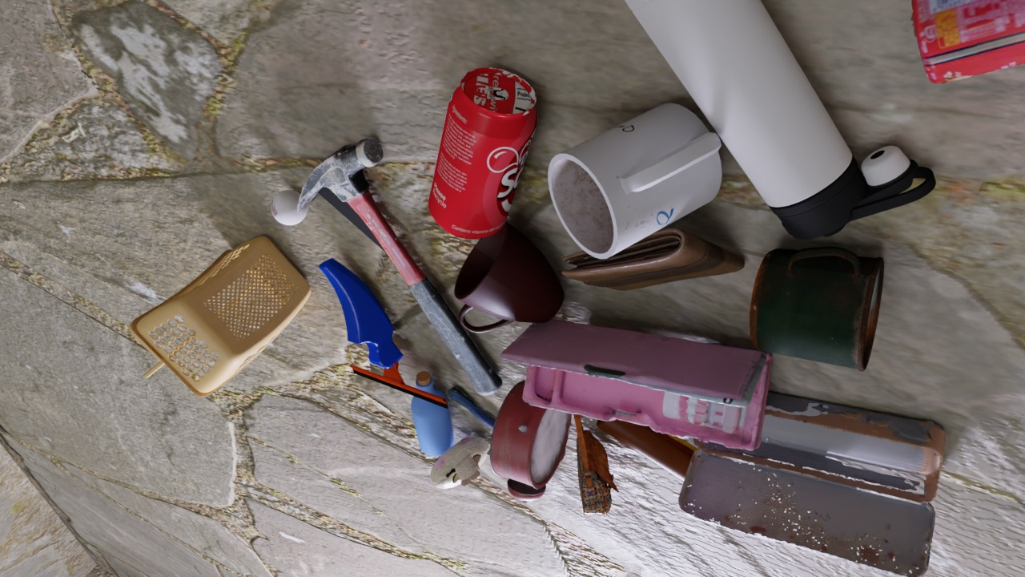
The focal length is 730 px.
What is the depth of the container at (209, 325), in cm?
92.8
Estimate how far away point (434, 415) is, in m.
0.93
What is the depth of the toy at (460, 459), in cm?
95.3
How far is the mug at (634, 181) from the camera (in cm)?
52.8
